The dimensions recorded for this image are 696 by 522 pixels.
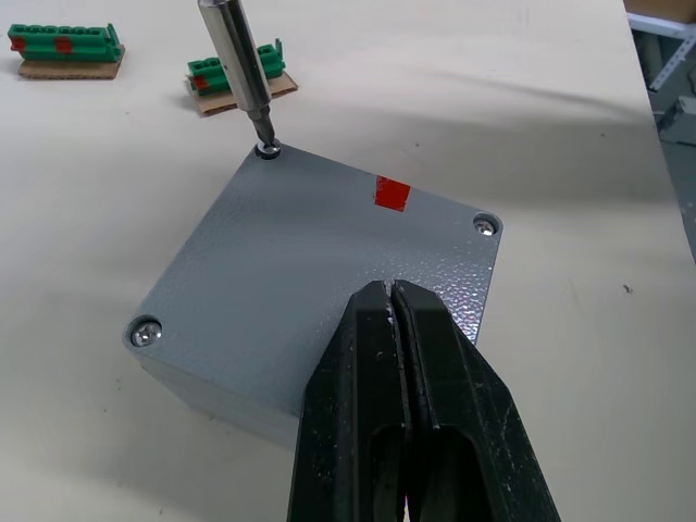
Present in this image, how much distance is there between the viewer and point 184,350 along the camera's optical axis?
0.082 metres

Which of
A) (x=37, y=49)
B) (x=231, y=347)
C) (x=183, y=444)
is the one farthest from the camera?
(x=37, y=49)

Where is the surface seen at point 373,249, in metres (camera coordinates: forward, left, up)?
(0.106, -0.006, 0.002)

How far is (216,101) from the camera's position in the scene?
0.180 metres

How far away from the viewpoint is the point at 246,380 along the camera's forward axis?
79mm

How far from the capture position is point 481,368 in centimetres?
6.5

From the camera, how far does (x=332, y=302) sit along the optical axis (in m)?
0.097

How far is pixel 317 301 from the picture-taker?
9.7 centimetres

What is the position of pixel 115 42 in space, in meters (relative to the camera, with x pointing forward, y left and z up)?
(0.184, 0.102, 0.094)

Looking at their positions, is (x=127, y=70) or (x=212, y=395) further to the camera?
(x=127, y=70)

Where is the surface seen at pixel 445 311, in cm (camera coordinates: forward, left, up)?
(7.6, -1.7, -0.9)

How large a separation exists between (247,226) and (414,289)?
44 millimetres

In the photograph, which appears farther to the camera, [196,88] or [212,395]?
[196,88]

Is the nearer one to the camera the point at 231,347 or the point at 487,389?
the point at 487,389

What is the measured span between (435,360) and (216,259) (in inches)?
2.30

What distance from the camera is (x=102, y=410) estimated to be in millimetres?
111

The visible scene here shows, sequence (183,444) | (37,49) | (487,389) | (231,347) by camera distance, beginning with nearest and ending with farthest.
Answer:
1. (487,389)
2. (231,347)
3. (183,444)
4. (37,49)

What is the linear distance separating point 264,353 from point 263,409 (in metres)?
0.010

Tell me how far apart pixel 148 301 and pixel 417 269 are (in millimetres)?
61

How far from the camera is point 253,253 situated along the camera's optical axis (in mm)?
101

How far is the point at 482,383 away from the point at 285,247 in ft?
0.189

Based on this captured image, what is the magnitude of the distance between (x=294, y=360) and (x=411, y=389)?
0.031m

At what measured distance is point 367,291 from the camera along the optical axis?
0.089 meters
